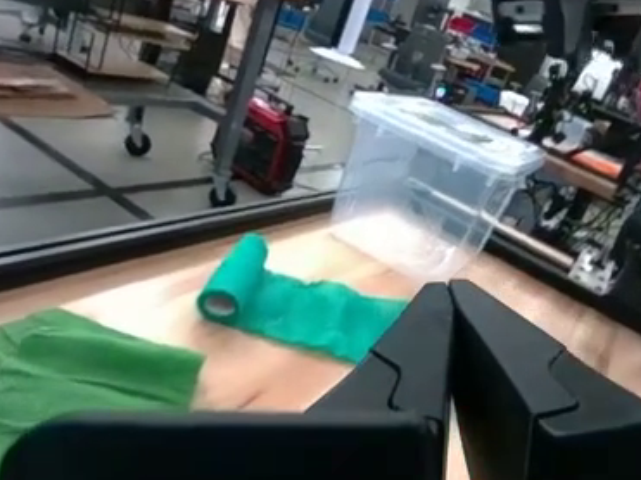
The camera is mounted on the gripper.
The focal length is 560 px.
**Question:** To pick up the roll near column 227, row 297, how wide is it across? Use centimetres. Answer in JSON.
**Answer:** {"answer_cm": 3.4}

